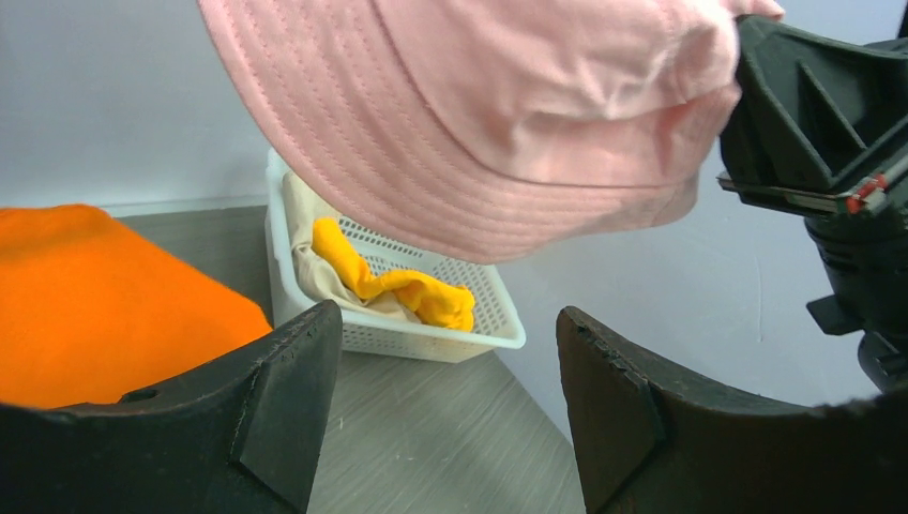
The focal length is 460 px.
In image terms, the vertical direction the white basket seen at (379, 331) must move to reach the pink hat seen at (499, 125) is up.
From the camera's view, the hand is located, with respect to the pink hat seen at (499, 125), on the left.
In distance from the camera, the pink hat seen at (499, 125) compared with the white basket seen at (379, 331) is closer.
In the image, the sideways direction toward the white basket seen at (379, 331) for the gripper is left.
